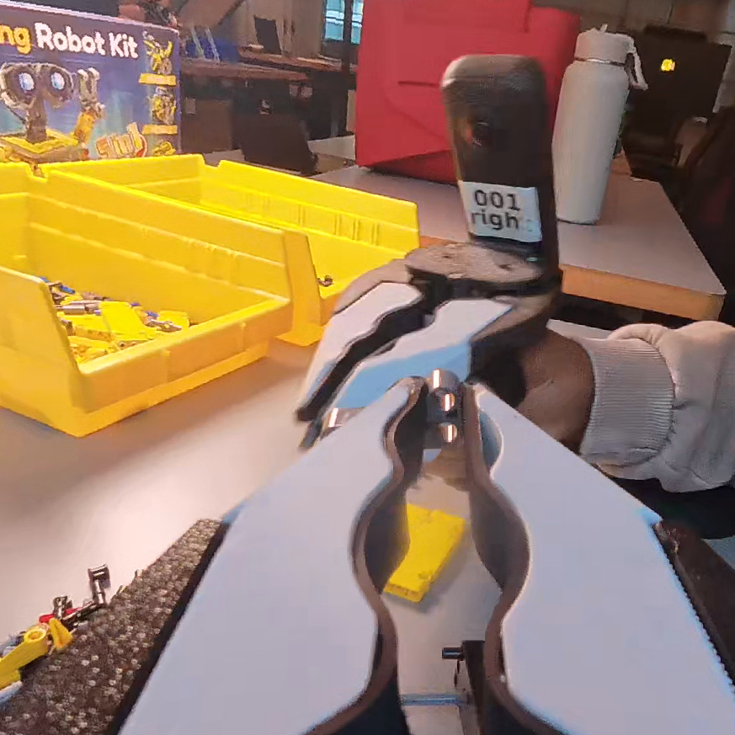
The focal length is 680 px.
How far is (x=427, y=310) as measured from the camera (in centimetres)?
31.7

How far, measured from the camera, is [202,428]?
1.540ft

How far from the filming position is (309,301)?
0.588 m

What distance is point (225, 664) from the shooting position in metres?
0.074

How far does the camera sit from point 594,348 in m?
0.361

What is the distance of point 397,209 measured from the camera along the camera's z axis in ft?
2.447

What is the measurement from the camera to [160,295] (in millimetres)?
635
